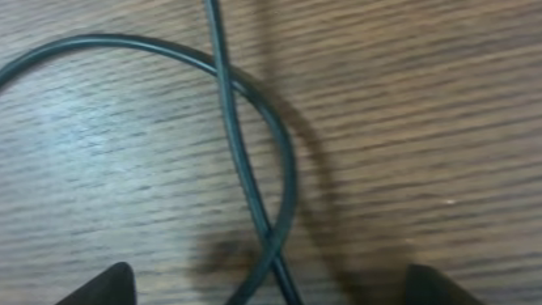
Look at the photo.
Q: The surface at (424, 295) or the surface at (22, 202), farther from camera?
A: surface at (22, 202)
Q: In this picture, how far from the camera is the surface at (367, 56)? Report lengths in inches. No need to be exact.
A: 4
Q: Find the distance between the surface at (460, 185) and the camera. Report lengths in inches. No need to be exact.
A: 4
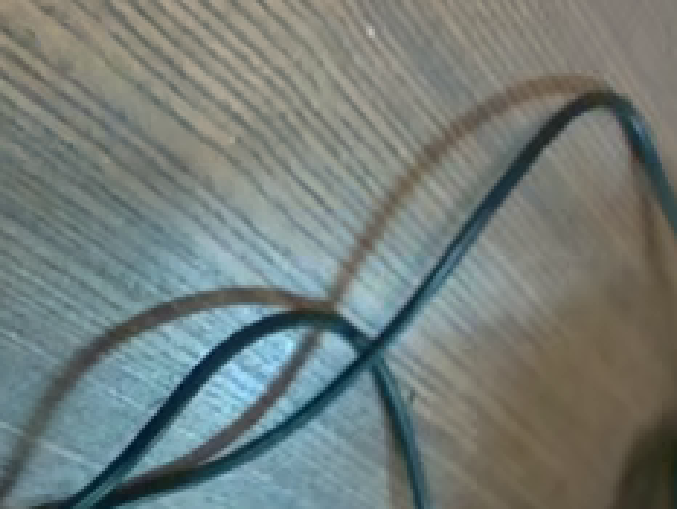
Q: The surface at (384, 449) or the surface at (594, 347), farther from camera?
A: surface at (594, 347)
Q: In this picture, how far from the camera is the surface at (611, 79)? Report lengths in inches. No need to be exact.
A: 9
Q: Find the distance between the surface at (486, 62) and the camera. Report lengths in inches. No need to be exact.
A: 8
